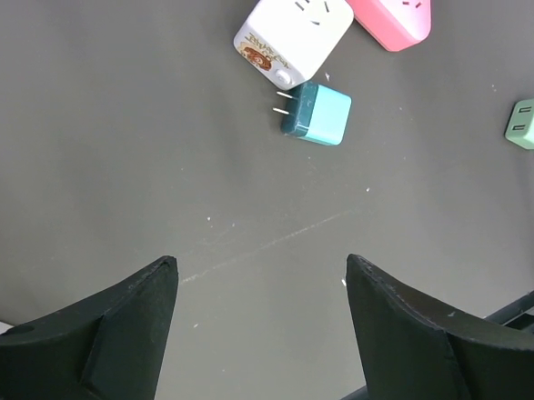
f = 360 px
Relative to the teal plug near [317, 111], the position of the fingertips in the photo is lower.
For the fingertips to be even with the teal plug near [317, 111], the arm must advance 0.159 meters.
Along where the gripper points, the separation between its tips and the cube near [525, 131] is 0.206 meters.
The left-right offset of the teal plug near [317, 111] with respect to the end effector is 0.043 meters right.
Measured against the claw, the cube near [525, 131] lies right.
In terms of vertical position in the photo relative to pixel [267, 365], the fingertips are further up.
